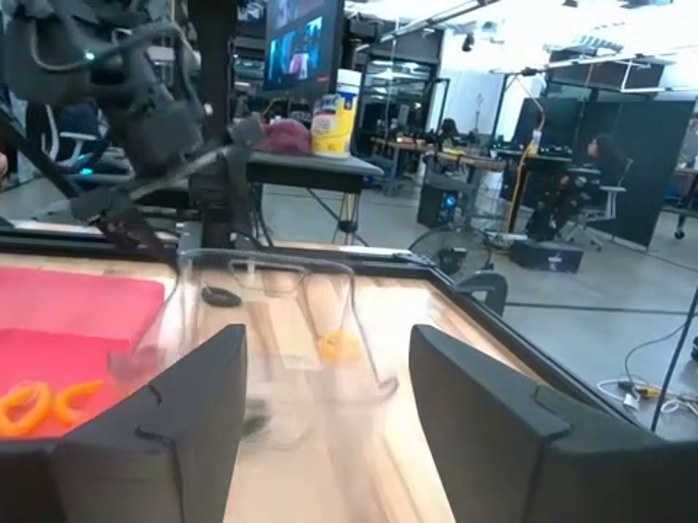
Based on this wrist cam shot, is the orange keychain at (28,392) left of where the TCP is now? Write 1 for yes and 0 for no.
1
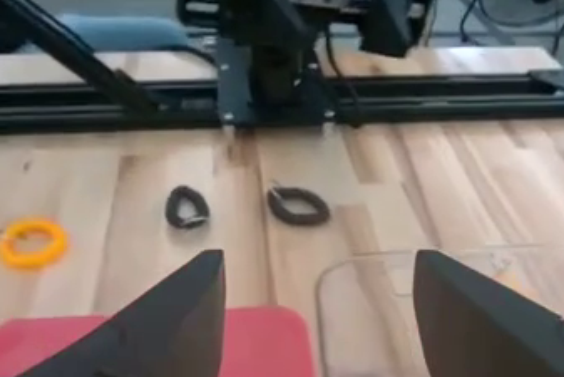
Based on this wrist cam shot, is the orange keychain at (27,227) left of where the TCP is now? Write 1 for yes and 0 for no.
1
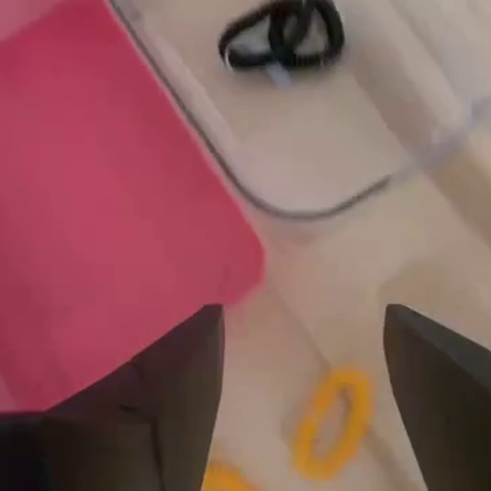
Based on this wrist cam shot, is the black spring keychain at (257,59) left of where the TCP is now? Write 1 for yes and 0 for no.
1
